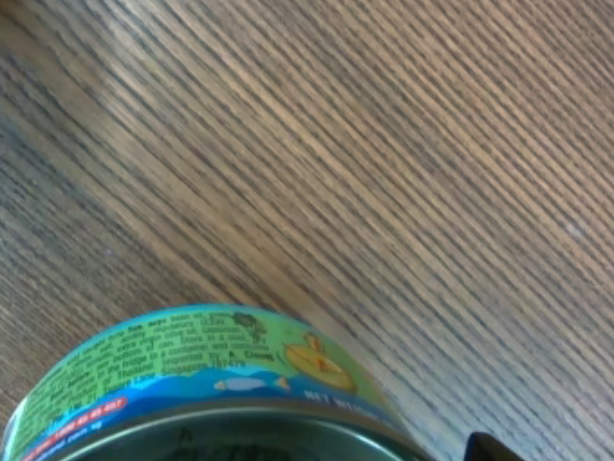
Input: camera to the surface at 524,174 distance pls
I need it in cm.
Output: About 13.7cm
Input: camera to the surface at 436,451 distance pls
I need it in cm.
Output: About 14.0cm
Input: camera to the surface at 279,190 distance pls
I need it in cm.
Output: About 12.6cm
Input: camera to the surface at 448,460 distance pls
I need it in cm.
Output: About 14.1cm
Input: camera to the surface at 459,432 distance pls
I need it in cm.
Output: About 14.1cm
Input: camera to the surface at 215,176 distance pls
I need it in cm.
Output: About 12.3cm
